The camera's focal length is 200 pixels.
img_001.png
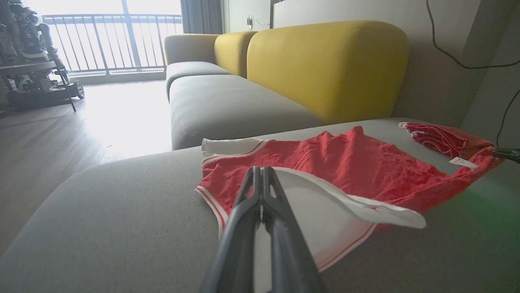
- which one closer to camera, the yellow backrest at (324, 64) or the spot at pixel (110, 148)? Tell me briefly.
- The yellow backrest at (324, 64) is closest.
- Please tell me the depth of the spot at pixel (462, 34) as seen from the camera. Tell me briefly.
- I'd estimate 24.0 inches.
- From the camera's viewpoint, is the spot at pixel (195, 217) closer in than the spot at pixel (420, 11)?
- yes
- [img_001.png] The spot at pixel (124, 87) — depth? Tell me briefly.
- It's 107.0 inches away.
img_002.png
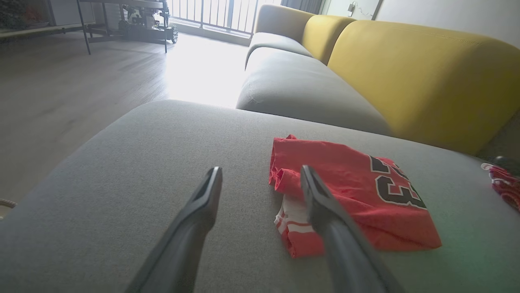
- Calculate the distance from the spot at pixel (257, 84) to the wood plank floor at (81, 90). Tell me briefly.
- It's about 46.6 inches.
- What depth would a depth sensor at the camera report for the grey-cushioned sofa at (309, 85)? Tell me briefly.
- Looks like 31.6 inches.
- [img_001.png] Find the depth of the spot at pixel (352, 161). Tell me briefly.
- Maybe 14.4 inches.
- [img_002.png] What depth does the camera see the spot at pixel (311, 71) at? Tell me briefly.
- That's 40.9 inches.
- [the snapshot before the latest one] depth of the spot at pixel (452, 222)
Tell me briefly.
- It's 10.9 inches away.
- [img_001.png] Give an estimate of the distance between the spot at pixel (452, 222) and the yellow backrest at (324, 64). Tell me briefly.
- Best guess: 26.6 inches.
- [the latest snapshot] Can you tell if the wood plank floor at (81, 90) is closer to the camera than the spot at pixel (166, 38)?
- yes
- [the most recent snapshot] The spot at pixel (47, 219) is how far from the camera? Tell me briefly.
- That's 8.0 inches.
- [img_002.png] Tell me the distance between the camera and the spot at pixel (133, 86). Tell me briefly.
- Roughly 53.4 inches.
